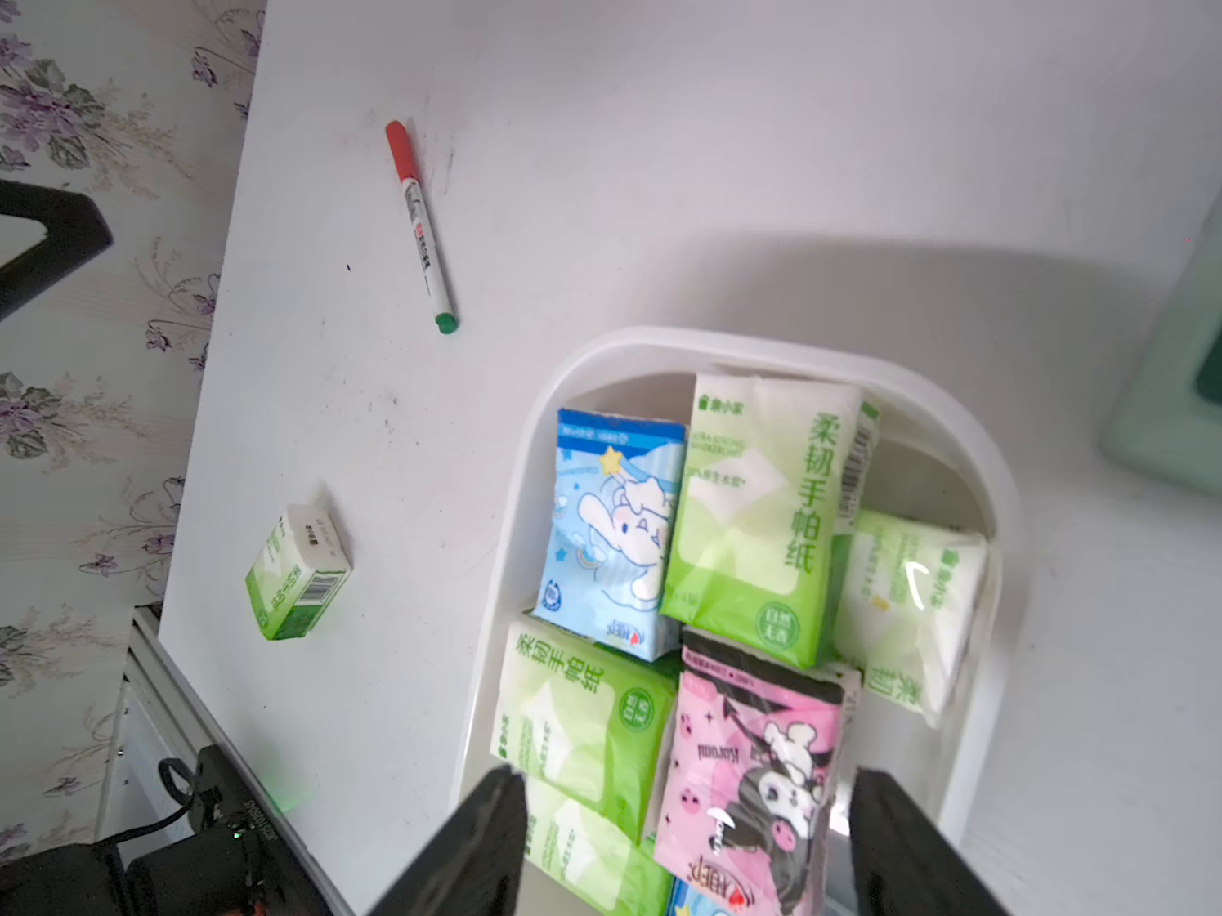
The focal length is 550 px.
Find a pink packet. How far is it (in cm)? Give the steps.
Position in the image: (754, 766)
Opposite edges: (727, 910), (771, 663)
Size in the image = √((771 - 727)² + (910 - 663)²) = 251 px
True size ≈ 6.9 cm
Depth = focal length × true size / size in the image = 550 × 6.9 / 251 = 15.1 cm
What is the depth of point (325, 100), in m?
0.397
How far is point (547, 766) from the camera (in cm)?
19.1
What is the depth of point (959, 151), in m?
0.188
